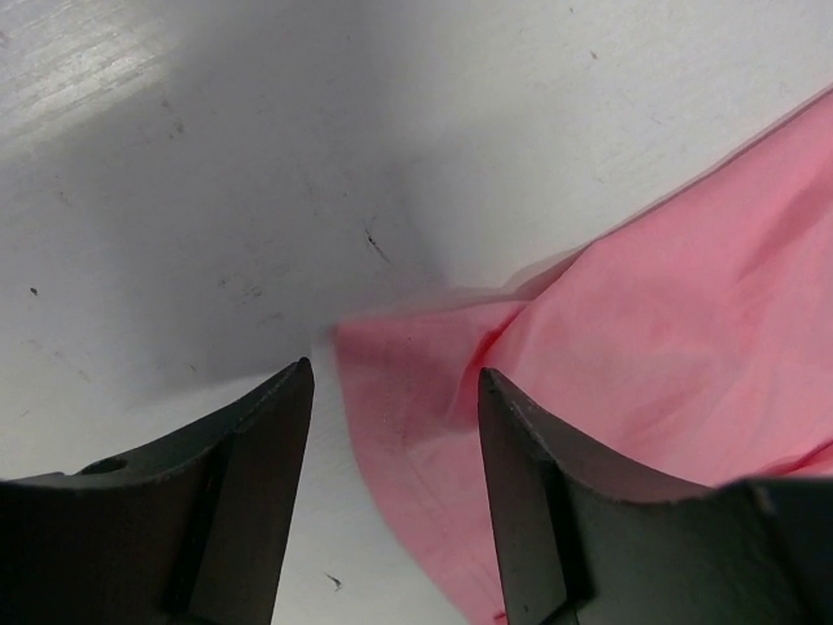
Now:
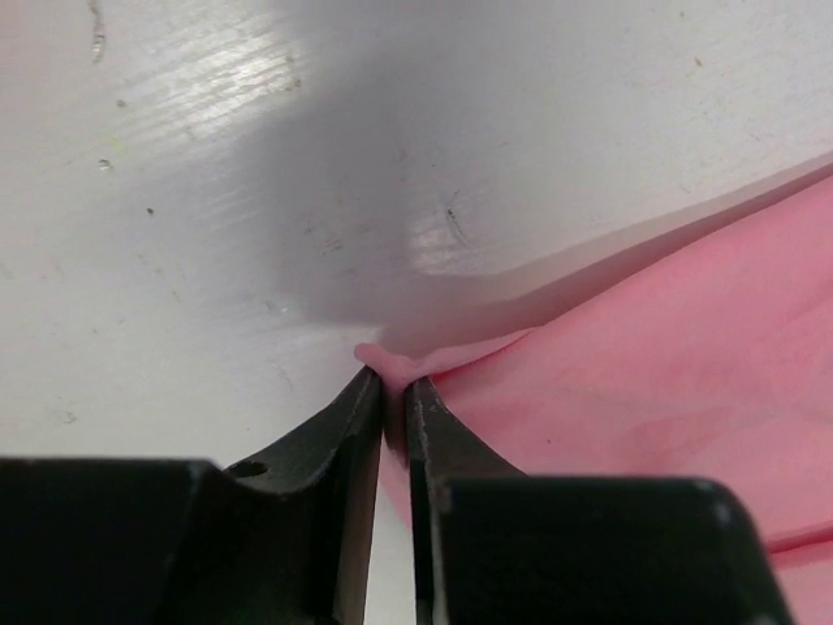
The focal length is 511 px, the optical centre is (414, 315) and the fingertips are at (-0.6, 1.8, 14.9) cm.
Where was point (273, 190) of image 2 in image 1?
[173, 247]
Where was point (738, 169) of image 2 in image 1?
[646, 154]
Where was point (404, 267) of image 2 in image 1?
[333, 301]
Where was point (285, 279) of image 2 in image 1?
[204, 337]
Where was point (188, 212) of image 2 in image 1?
[77, 286]
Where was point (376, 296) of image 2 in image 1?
[309, 335]
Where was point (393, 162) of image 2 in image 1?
[302, 197]
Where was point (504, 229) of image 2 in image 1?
[431, 246]
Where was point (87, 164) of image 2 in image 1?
out of view
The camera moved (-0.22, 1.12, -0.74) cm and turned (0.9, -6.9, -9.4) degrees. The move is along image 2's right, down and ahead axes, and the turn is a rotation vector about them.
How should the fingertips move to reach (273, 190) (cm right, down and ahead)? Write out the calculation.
Match in image 1: (173, 247)
Lens distortion: small
Without the rotation = (173, 247) rotated by (-0.9, 6.9, 9.4) degrees = (257, 226)
Disparity in y = 226 - 190 = 36 px
Pixels from centre = 226 - 315 = -89 px
Depth = (focal length * move down - pixels from centre * move ahead) / disparity = (511 * 1.12 - (-89) * (-0.74)) / 36 = (572.32 - 65.86) / 36 = 506.46 / 36 = 14.1 cm
Right of the camera = (x - centre x) * depth / focal length = (273 - 414) * 14.1 / 511 = -3.9 cm
Down from the camera = (y - centre y) * depth / focal length = (190 - 315) * 14.1 / 511 = -3.4 cm
Offset = (right, down, depth) - fingertips = (-3.9, -3.4, 14.1) - (-0.6, 1.8, 14.9) = (-3.3, -5.2, -0.8) cm
Between the fingers? no
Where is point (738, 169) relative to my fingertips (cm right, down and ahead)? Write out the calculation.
Match in image 1: (646, 154)
Lens distortion: small
Without the rotation = (646, 154) rotated by (-0.9, 6.9, 9.4) degrees = (748, 200)
Disparity in y = 200 - 169 = 31 px
Pixels from centre = 200 - 315 = -115 px
Depth = (focal length * move down - pixels from centre * move ahead) / disparity = (511 * 1.12 - (-115) * (-0.74)) / 31 = (572.32 - 85.1) / 31 = 487.22 / 31 = 15.7 cm
Right of the camera = (x - centre x) * depth / focal length = (738 - 414) * 15.7 / 511 = 10.0 cm
Down from the camera = (y - centre y) * depth / focal length = (169 - 315) * 15.7 / 511 = -4.5 cm
Offset = (right, down, depth) - fingertips = (10.0, -4.5, 15.7) - (-0.6, 1.8, 14.9) = (10.6, -6.3, 0.8) cm
Between the fingers? no
